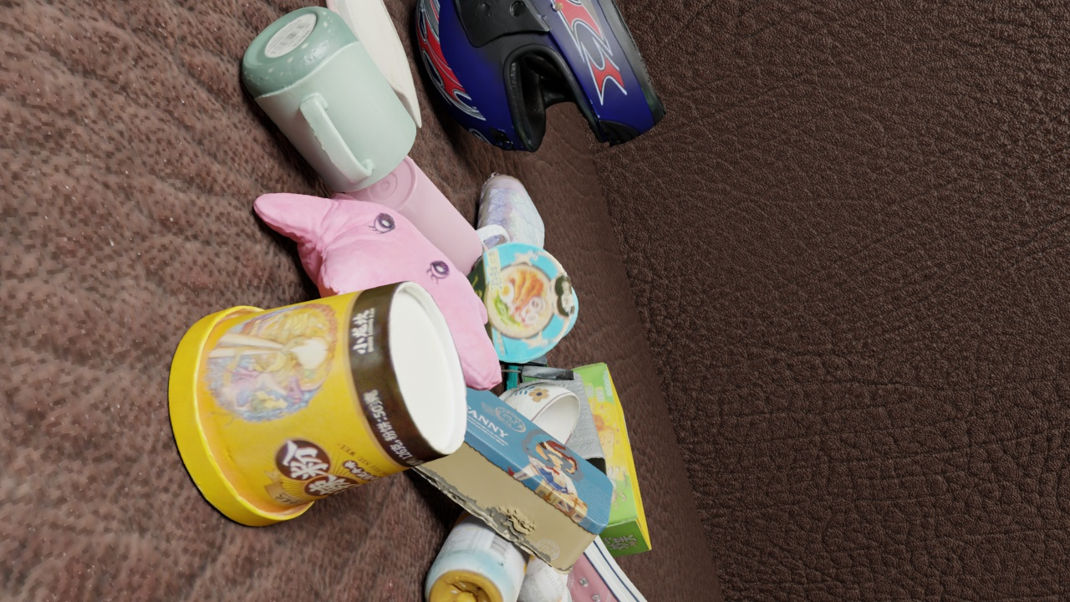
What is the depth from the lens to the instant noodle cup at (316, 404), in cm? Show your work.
Edges: (175, 441), (455, 347)
True size across the view: about 15.7 cm
Apparent size = sqrt((455 - 175)^2 + (441 - 347)^2) = 295 px
Focal length: about 770 px
Distance from the camera = focal length * true size / apparent size = 770 * 15.7 / 295 = 41.0 cm
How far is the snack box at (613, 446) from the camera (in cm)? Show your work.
Edges: (590, 364), (629, 555)
True size across the view: about 25.3 cm
Apparent size = sqrt((629 - 590)^2 + (555 - 364)^2) = 195 px
Distance from the camera = focal length * true size / apparent size = 770 * 25.3 / 195 = 99.9 cm
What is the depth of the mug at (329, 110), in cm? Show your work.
Edges: (269, 24), (393, 170)
True size across the view: about 13.3 cm
Apparent size = sqrt((393 - 269)^2 + (170 - 24)^2) = 192 px
Distance from the camera = focal length * true size / apparent size = 770 * 13.3 / 192 = 53.3 cm
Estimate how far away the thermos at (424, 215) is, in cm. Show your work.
Edges: (336, 193), (468, 272)
True size across the view: about 14.1 cm
Apparent size = sqrt((468 - 336)^2 + (272 - 193)^2) = 154 px
Distance from the camera = focal length * true size / apparent size = 770 * 14.1 / 154 = 70.5 cm
